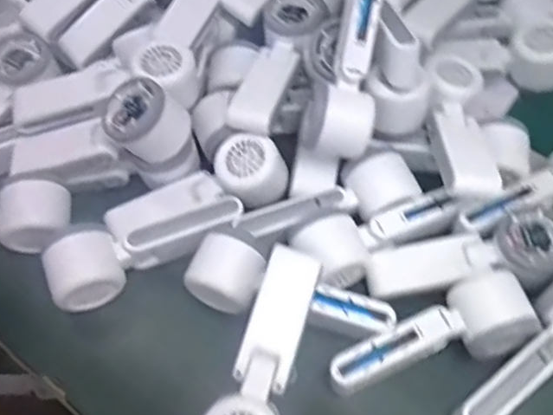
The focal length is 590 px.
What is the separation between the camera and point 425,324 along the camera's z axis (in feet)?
1.489

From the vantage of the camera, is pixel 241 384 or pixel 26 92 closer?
pixel 241 384

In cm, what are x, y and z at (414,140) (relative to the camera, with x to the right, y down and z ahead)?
(12.5, -6.0, 53.2)

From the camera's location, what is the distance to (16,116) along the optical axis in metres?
0.526

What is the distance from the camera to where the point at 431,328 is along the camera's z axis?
1.486 ft

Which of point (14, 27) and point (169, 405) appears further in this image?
point (14, 27)

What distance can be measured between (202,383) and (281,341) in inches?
3.73

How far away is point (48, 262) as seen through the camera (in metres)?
0.466

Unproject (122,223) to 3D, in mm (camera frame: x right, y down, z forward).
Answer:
(-132, 13, 508)

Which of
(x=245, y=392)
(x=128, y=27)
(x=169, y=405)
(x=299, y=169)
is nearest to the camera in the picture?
(x=245, y=392)

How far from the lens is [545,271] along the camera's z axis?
0.469m

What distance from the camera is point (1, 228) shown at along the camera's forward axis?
490 millimetres

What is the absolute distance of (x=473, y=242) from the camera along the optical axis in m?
0.499

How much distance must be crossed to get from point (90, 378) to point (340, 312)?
21.0 cm

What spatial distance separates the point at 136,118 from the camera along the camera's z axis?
47.6cm

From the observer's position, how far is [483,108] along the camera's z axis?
0.579m

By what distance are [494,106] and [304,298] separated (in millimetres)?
295

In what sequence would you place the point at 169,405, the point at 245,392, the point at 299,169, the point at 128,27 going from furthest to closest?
1. the point at 128,27
2. the point at 299,169
3. the point at 169,405
4. the point at 245,392

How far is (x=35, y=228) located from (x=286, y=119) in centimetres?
25.0

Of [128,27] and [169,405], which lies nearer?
[169,405]

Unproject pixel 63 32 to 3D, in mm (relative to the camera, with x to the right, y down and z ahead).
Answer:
(-210, -173, 579)

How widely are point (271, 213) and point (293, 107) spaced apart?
11.6 cm

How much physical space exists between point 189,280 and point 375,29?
0.253 m
